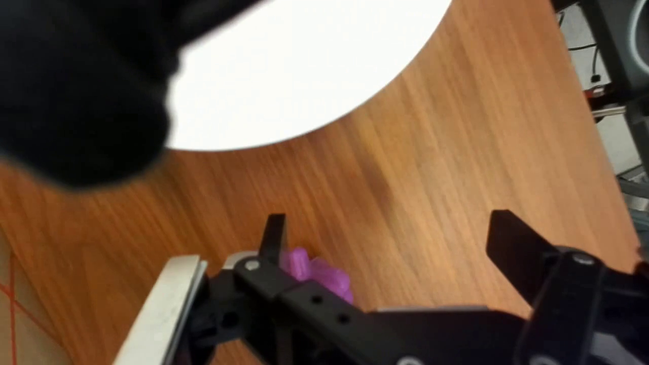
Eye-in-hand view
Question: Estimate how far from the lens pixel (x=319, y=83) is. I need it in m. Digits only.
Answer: 0.163

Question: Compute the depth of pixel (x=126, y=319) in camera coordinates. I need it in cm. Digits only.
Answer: 20.8

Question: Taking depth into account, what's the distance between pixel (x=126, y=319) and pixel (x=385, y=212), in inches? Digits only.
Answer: 6.2

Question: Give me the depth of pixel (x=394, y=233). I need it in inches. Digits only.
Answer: 8.8

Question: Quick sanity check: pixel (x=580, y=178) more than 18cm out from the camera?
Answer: yes

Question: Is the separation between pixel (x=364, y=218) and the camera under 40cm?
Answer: yes

